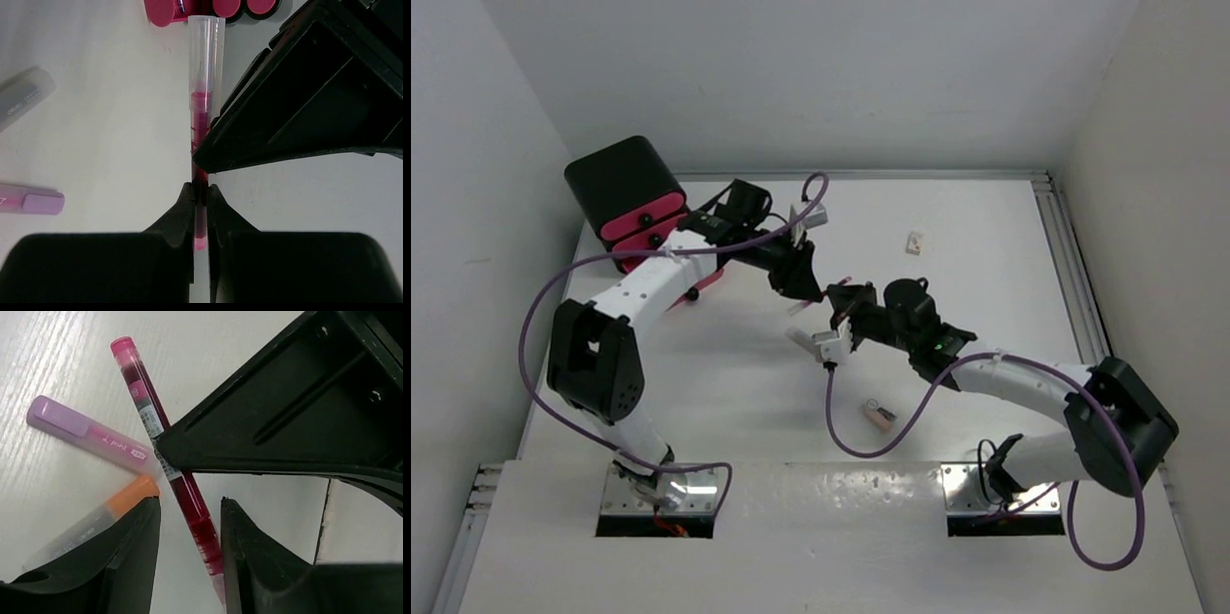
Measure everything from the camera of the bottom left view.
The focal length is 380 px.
Centering the tool tip on the orange-and-white marker at pixel [97, 518] calls for a sideways translation of 3 inches left.
Right now, the lilac marker at pixel [88, 430] is 7 inches from the gripper tips.
Counting only the direction the gripper points, the orange-and-white marker at pixel [97, 518] is ahead of the jaw tips by 3 inches.
